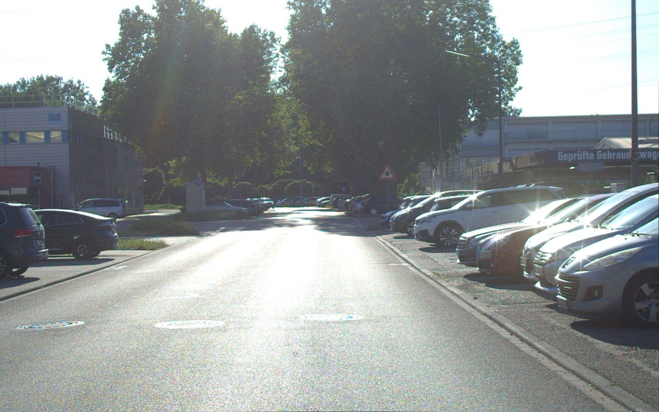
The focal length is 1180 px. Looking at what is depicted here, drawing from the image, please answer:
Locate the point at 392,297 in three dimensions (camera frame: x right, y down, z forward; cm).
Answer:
(105, 154, 1903)

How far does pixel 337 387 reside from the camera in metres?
9.52

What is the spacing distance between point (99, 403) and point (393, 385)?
7.96 feet

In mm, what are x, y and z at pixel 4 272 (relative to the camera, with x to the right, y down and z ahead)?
(-6825, 1477, 24866)

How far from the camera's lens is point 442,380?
9967 mm

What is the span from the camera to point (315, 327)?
14301 millimetres

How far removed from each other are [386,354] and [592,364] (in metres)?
2.09

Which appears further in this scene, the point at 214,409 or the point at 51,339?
the point at 51,339

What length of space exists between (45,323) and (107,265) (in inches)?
590

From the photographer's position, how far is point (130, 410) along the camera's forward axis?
8457 mm

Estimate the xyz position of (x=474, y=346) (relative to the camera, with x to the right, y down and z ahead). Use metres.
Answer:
(1.57, 1.52, 12.47)

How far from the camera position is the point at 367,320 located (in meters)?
15.1

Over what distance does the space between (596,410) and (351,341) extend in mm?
4609

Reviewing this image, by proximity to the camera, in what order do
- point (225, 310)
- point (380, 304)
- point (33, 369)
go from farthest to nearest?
point (380, 304), point (225, 310), point (33, 369)

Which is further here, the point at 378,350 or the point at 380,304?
the point at 380,304

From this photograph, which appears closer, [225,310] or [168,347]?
[168,347]

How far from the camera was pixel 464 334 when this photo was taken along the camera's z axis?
13698mm

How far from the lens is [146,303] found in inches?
725

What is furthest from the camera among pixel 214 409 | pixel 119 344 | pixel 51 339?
pixel 51 339

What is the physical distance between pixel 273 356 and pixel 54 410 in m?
3.18

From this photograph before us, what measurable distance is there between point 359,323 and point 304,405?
6500 millimetres

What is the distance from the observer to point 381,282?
74.2 feet

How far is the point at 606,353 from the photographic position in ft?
37.7
